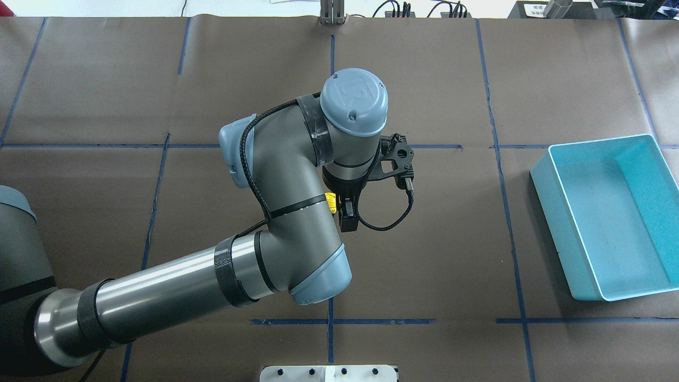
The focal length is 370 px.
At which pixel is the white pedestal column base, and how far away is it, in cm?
(360, 373), 70.9 cm
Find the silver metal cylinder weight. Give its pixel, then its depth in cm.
(556, 9), 107.8 cm
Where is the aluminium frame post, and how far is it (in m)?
(331, 11), 0.989 m
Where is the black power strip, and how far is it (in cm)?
(459, 12), 112.6 cm
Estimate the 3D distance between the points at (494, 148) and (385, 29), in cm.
44.3
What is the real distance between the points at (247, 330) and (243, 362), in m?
0.058
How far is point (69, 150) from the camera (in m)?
0.890
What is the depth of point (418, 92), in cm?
95.4
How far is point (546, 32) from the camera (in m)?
1.029
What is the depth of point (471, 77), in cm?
97.4
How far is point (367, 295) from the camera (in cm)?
77.7
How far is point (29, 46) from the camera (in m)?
0.991
